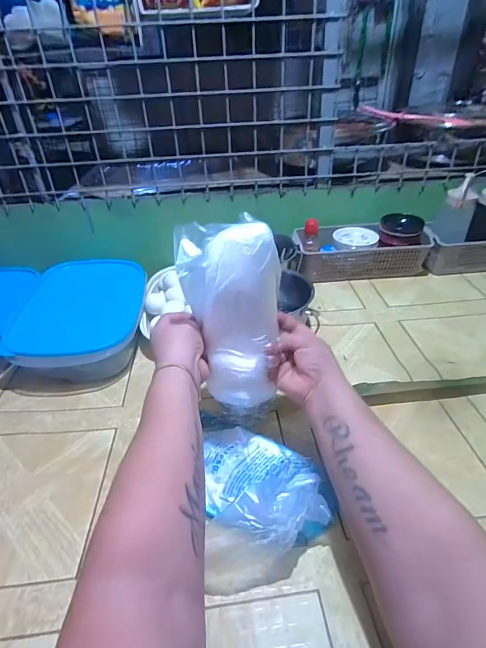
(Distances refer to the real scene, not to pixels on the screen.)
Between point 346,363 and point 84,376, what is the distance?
0.461 m

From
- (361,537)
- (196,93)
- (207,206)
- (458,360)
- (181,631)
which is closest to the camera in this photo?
(181,631)

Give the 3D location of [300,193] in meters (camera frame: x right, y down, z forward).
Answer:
(0.130, -0.292, 0.815)

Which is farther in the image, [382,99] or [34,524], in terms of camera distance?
[382,99]

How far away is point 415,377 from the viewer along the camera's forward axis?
56.1 cm

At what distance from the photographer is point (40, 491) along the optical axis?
0.482 m

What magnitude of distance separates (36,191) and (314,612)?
0.868 metres

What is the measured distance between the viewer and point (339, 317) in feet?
2.294

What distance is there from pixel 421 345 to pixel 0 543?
664 millimetres

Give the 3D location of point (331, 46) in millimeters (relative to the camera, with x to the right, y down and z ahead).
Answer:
(164, -512, 670)

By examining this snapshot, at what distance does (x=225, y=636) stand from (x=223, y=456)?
185 millimetres

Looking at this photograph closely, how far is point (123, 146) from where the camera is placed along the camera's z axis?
0.743m

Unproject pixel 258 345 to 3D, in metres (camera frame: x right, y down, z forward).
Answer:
(0.019, 0.027, 0.456)

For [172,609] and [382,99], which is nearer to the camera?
[172,609]

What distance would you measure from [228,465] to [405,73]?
168.8cm

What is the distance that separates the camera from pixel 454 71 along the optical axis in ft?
4.838

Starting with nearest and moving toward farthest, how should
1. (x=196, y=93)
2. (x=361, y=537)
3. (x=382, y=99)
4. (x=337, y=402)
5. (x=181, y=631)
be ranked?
(x=181, y=631), (x=361, y=537), (x=337, y=402), (x=196, y=93), (x=382, y=99)

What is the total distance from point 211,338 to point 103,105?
545 mm

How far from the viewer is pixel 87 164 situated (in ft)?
2.477

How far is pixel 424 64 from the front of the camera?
1.443m

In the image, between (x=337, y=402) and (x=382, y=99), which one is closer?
(x=337, y=402)

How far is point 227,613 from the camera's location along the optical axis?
365 millimetres

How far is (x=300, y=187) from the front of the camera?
2.655 ft
